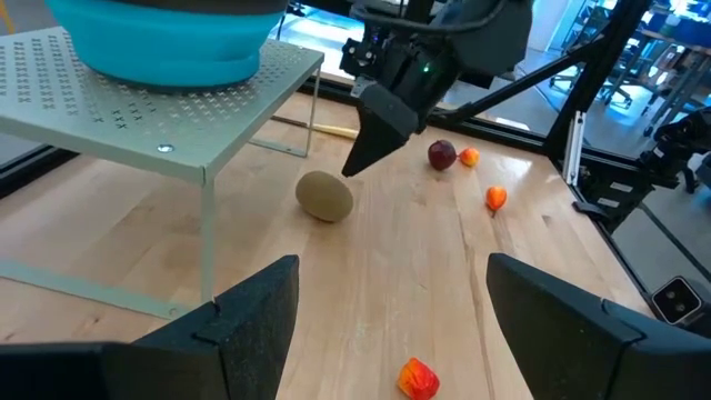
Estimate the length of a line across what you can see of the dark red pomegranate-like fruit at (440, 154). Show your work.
Physical size ≈ 4.6 cm
Edge pixels: (429, 161), (453, 148)
Size in pixels = √((453 - 429)² + (161 - 148)²) = 27 px
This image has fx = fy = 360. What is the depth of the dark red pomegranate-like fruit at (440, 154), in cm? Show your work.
Distance = focal length · physical size / size in pixels = 360 · 4.6 / 27 = 61.3 cm
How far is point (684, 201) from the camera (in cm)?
290.0
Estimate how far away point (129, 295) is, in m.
0.300
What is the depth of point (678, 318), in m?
0.394
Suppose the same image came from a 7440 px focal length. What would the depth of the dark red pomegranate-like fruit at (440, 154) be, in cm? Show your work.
Distance = focal length · physical size / size in pixels = 7440 · 4.6 / 27 = 1267.6 cm
